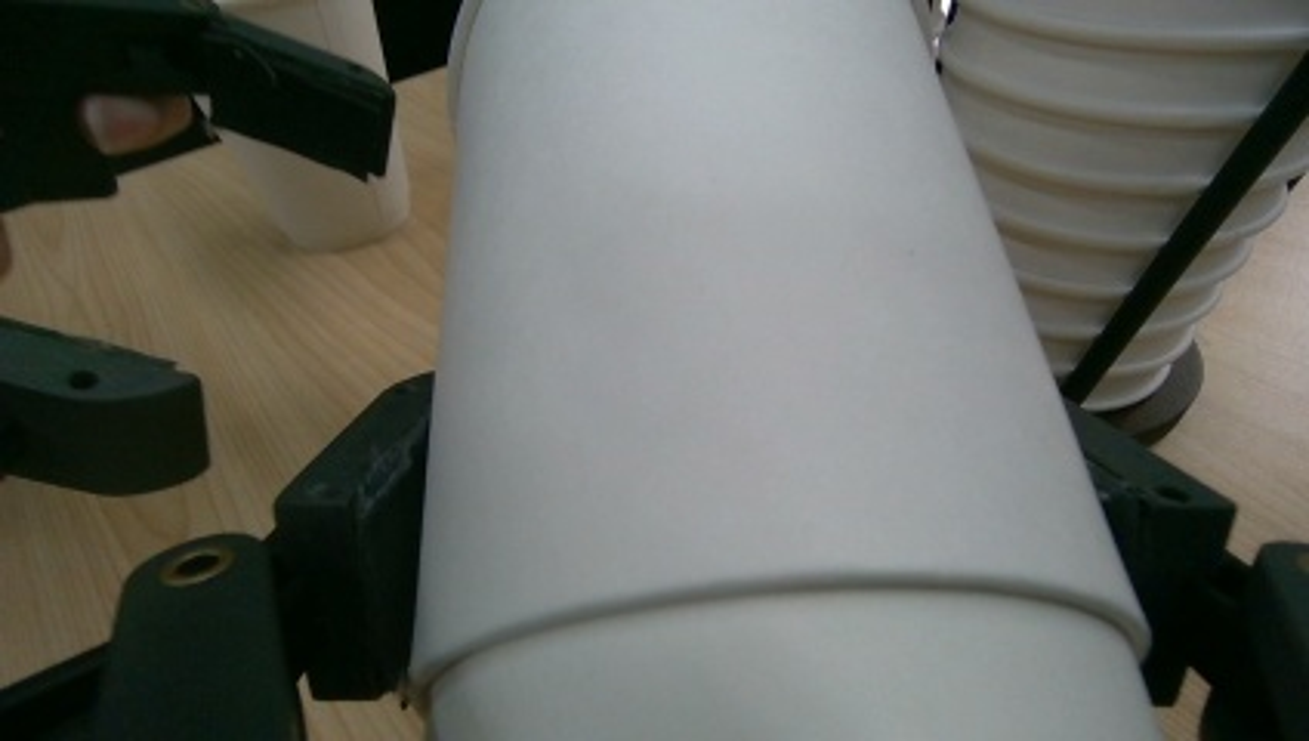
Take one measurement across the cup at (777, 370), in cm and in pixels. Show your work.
Real size ~ 6.2 cm
Edges: (439, 370), (1048, 370)
Size in pixels = 1048 - 439 = 609 px
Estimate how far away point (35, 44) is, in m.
0.128
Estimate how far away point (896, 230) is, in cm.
6.3
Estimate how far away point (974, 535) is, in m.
0.050
